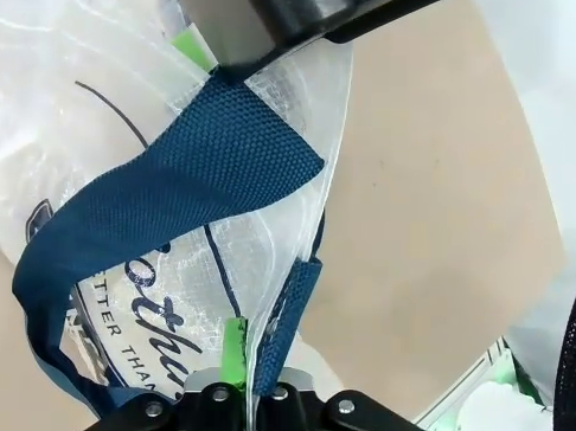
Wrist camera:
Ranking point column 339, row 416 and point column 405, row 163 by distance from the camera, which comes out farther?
Point column 405, row 163.

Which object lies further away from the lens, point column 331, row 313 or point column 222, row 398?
Point column 331, row 313.

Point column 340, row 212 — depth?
Approximately 45.5 cm.

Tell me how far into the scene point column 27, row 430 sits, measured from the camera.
Approximately 29.7 cm.

